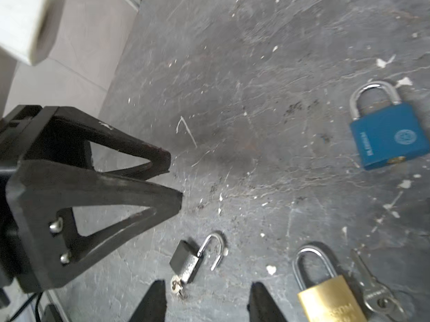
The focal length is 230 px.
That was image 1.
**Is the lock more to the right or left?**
Right

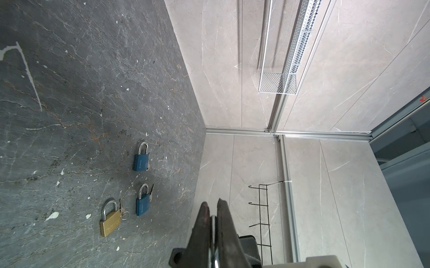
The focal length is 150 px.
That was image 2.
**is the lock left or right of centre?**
Left

